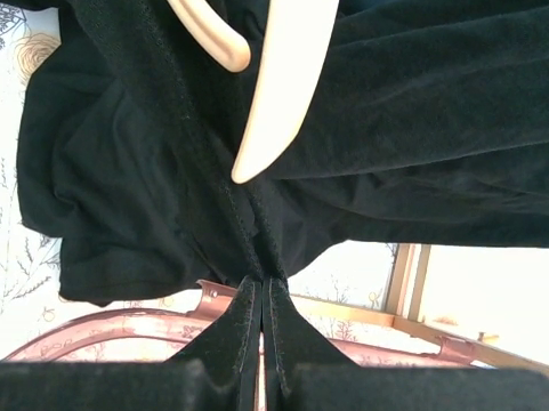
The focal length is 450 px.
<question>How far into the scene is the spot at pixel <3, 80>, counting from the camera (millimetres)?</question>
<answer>approx. 296 mm</answer>
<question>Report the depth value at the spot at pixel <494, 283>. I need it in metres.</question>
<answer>approx. 0.501 m</answer>
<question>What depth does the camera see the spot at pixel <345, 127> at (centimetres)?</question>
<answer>approx. 22.5 cm</answer>
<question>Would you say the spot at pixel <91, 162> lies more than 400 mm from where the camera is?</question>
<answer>no</answer>
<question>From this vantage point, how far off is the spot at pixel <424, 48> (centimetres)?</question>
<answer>approx. 17.7 cm</answer>
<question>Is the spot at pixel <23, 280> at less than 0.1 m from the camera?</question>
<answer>no</answer>
